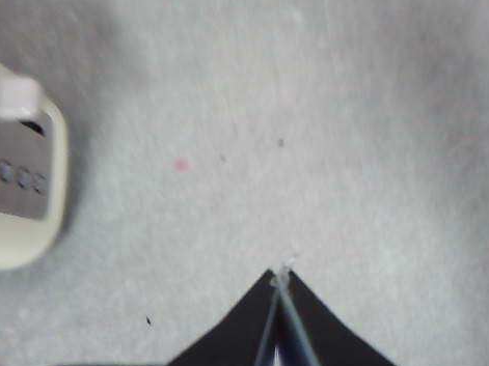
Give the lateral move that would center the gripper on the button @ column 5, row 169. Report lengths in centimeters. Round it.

18 centimeters to the left

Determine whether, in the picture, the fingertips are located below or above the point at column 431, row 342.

above

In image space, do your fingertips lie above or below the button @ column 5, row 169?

below

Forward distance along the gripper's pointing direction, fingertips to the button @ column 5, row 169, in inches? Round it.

approx. 7 inches

